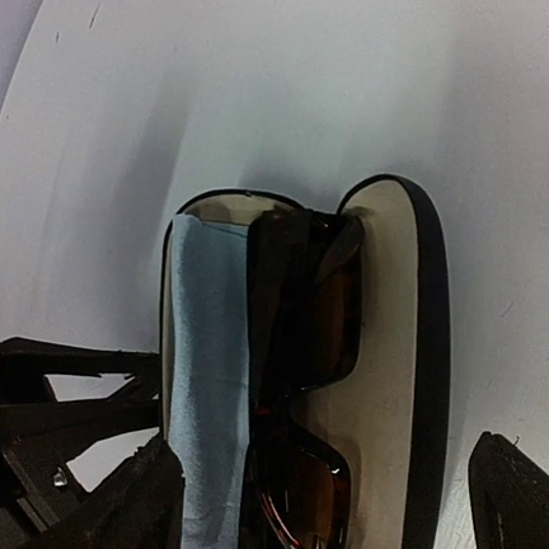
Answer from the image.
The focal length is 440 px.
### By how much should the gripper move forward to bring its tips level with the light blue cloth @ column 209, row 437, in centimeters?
Approximately 3.2 cm.

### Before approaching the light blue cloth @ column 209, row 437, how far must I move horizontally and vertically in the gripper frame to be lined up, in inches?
1.6 in to the left and 1.3 in down.

